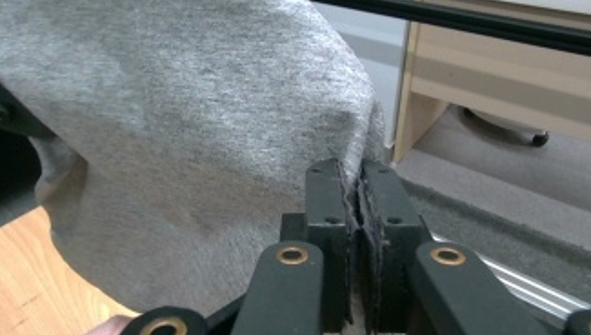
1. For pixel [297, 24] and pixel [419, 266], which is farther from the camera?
Pixel [297, 24]
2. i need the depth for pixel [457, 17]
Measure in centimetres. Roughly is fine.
About 83 cm
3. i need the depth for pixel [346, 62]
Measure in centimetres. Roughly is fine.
About 12 cm
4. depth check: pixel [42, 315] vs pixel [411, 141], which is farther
Pixel [411, 141]
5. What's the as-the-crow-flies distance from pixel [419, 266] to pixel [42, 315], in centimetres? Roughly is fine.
About 48 cm
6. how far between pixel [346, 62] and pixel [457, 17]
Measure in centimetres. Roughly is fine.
About 84 cm
